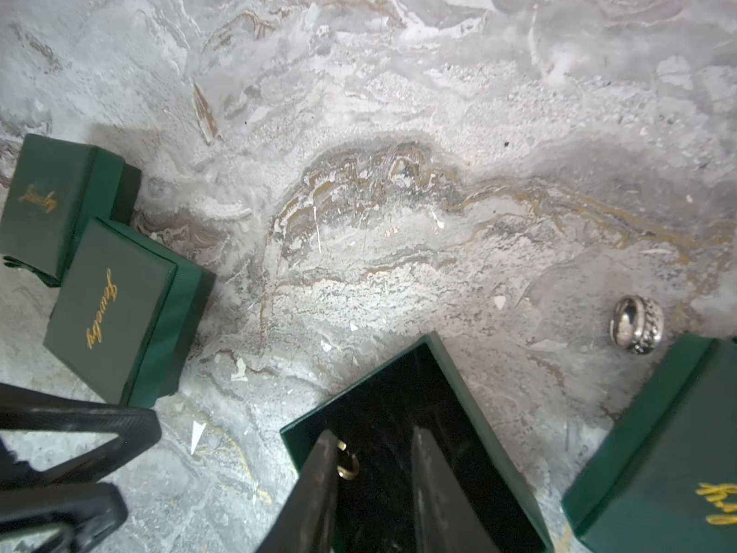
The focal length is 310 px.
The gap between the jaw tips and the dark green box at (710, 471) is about 12.1cm.
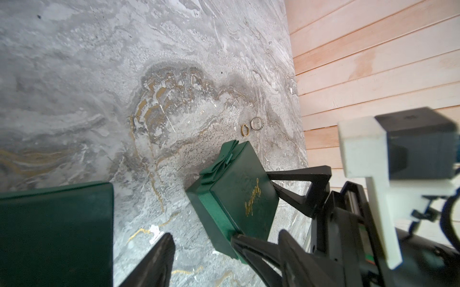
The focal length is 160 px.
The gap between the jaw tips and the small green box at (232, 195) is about 5.3cm.
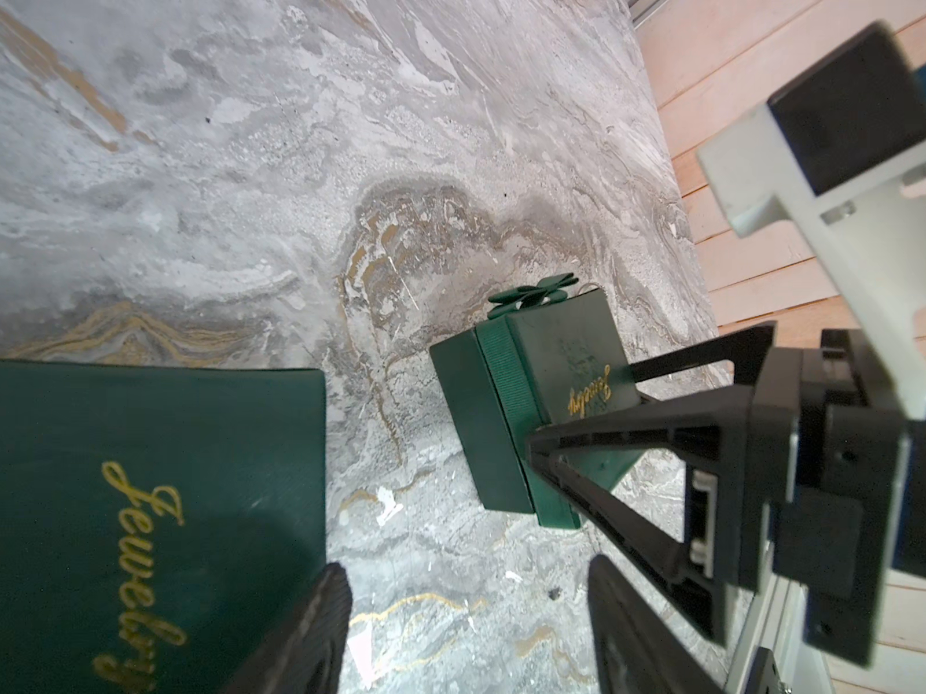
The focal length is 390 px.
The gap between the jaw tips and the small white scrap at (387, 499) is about 7.3cm.
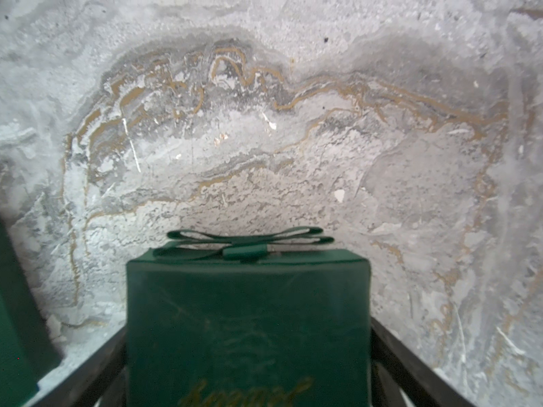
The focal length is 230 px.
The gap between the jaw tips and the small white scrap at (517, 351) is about 13.1cm.
